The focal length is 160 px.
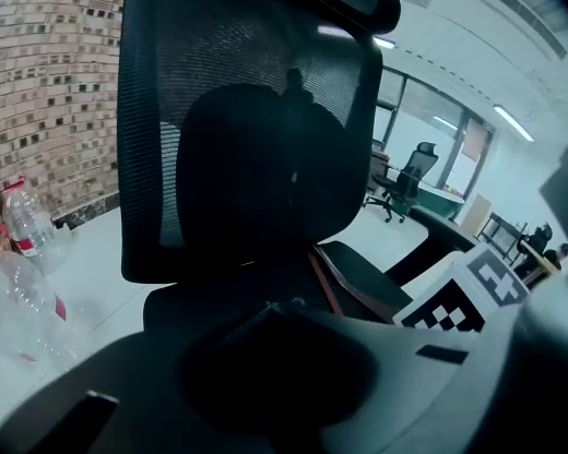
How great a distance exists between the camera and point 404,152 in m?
3.967

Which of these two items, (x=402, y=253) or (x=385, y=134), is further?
(x=385, y=134)

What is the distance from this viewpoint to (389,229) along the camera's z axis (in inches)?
91.57

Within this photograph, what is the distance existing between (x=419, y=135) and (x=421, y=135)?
0.037 metres

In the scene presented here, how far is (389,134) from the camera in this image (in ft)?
12.819

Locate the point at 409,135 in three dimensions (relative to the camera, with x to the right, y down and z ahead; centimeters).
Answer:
(354.0, -248.9, 372.9)

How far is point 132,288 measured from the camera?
714 millimetres

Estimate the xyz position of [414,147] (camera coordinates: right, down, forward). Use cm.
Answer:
(373.5, -218.2, 381.7)

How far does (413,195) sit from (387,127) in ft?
9.343

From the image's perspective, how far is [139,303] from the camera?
2.194 ft

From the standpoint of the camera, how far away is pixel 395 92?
3.310m

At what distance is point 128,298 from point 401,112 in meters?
6.107

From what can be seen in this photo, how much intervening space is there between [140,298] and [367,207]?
329.4 cm

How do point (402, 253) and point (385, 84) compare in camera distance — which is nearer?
point (402, 253)

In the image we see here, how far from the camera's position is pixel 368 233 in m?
2.031

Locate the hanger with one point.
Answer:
[330,278]

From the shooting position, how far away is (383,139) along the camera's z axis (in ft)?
13.237
